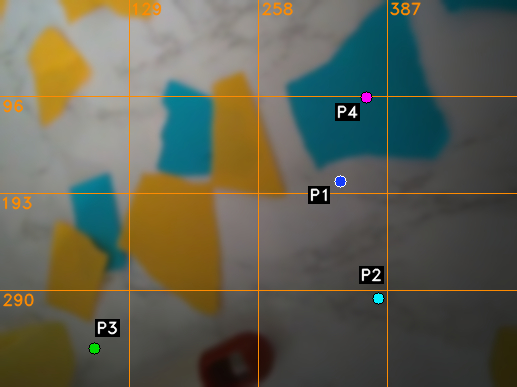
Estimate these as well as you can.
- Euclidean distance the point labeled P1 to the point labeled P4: 4.0 cm
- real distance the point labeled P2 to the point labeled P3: 17.3 cm
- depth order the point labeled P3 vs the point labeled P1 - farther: the point labeled P3
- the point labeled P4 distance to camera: 18.8 cm
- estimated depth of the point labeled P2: 18.5 cm
